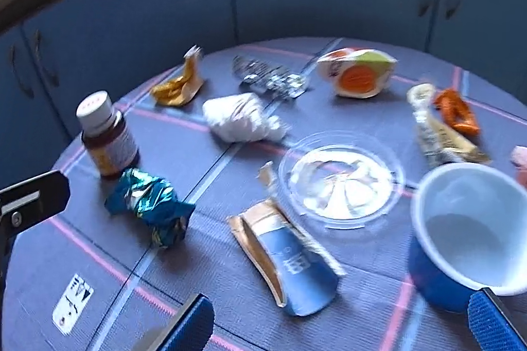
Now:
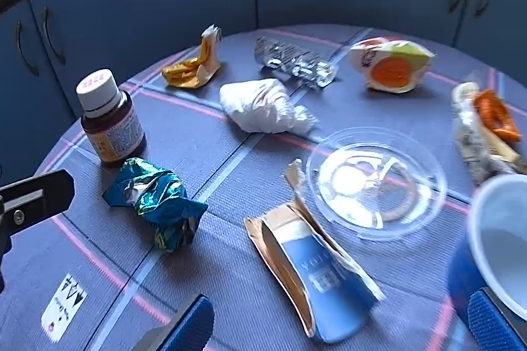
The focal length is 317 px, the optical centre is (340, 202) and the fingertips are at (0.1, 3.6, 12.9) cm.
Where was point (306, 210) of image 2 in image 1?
[280, 206]
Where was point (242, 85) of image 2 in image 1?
[222, 100]
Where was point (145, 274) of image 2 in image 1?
[144, 268]
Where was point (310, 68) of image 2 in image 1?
[282, 81]
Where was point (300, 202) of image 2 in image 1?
[274, 199]
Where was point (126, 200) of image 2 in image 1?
[126, 206]
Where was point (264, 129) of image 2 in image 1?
[242, 139]
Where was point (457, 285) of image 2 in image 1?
[412, 263]
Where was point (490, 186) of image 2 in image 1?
[436, 173]
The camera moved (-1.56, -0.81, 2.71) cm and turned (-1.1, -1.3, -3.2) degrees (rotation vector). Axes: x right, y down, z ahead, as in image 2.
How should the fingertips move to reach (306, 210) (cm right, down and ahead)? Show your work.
In image 1: (280, 206)
Lens distortion: too large to triangulate
Estimated depth ≈ 15.9 cm
Right of the camera = (x - centre x) × depth / focal length = (306 - 340) × 15.9 / 317 = -1.7 cm
Down from the camera = (y - centre y) × depth / focal length = (210 - 202) × 15.9 / 317 = 0.4 cm
Offset = (right, down, depth) - fingertips = (-1.7, 0.4, 15.9) - (0.1, 3.6, 12.9) = (-1.8, -3.2, 3.0) cm
Between the fingers? no
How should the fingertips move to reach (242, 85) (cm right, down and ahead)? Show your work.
In image 1: (222, 100)
Lens distortion: too large to triangulate
Estimated depth ≈ 22.3 cm
Right of the camera ≈ -7.5 cm
Down from the camera ≈ -9.0 cm
Offset = (right, down, depth) - fingertips = (-7.5, -9.0, 22.3) - (0.1, 3.6, 12.9) = (-7.6, -12.6, 9.4) cm
Between the fingers? no
